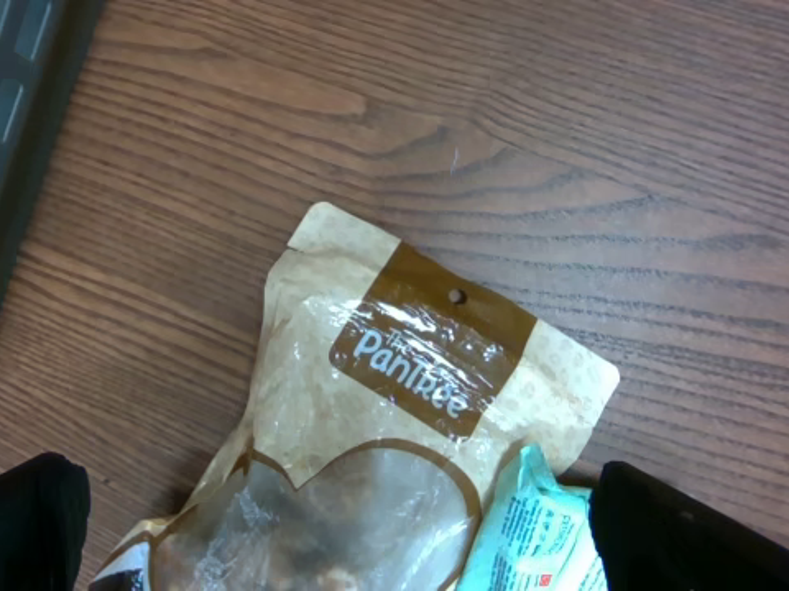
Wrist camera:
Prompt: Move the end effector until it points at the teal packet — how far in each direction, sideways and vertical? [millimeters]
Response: right by 78 mm, down by 107 mm

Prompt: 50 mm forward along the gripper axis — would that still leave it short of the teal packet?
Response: yep

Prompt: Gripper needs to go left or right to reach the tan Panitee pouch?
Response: right

